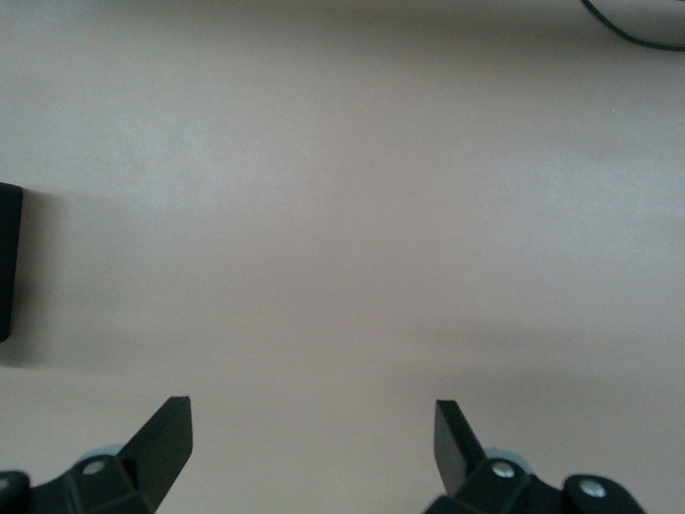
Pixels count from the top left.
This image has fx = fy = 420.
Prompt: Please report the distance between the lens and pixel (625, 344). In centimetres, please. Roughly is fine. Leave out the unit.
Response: 58

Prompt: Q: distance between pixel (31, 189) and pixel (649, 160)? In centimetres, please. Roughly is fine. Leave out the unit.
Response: 85

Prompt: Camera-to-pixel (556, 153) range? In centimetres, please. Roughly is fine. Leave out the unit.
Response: 56

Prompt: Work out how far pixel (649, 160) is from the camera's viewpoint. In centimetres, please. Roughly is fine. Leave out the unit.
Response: 56

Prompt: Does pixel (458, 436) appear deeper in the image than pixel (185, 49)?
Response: Nope

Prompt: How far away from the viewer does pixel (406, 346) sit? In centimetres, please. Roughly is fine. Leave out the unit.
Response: 58

